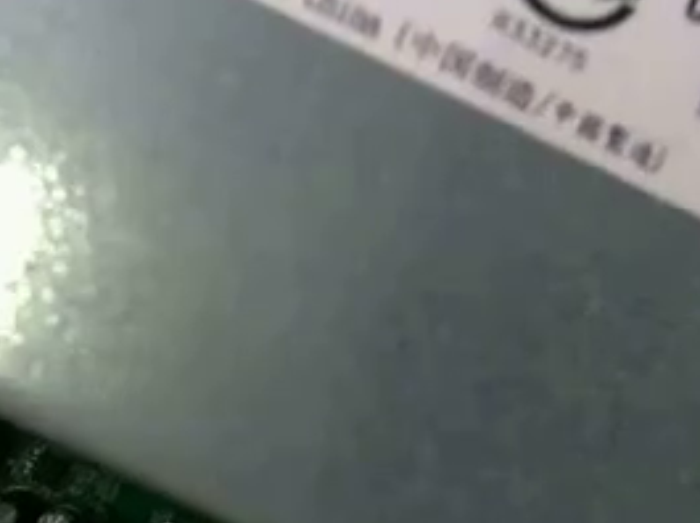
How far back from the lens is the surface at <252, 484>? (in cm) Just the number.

4.0

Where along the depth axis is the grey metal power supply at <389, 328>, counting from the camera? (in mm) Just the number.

41

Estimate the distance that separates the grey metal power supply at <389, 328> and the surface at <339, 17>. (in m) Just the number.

0.013

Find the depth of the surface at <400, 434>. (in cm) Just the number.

4.1

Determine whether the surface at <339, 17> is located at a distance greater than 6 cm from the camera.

Nope.

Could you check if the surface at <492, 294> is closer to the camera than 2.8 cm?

Nope.

